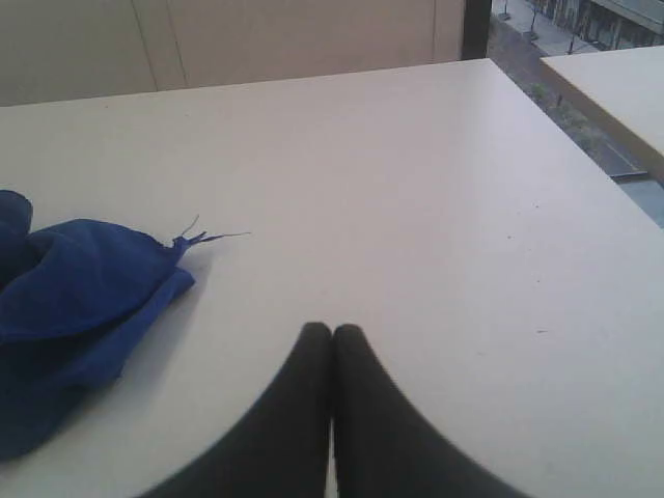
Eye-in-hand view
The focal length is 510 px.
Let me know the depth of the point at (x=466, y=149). That's 49.2 centimetres.
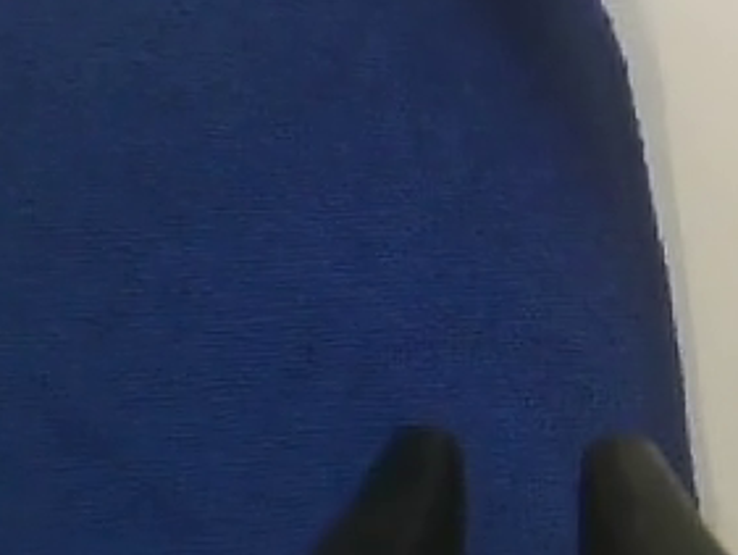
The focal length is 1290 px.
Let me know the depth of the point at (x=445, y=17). That's 24.1 centimetres.
